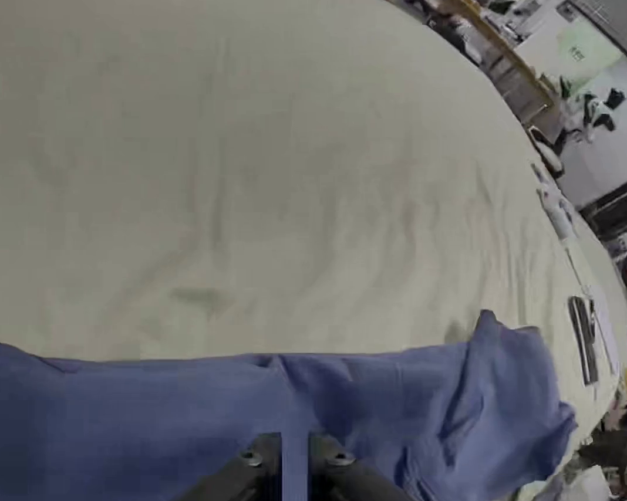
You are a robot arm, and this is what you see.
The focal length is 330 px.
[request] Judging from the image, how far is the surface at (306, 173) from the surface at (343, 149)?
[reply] 5.6 cm
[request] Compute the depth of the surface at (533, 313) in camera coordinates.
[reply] 34.9 cm
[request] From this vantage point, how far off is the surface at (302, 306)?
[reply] 17.8 cm
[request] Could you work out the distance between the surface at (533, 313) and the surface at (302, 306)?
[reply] 32.7 cm
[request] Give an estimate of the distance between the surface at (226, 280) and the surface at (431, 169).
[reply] 26.5 cm
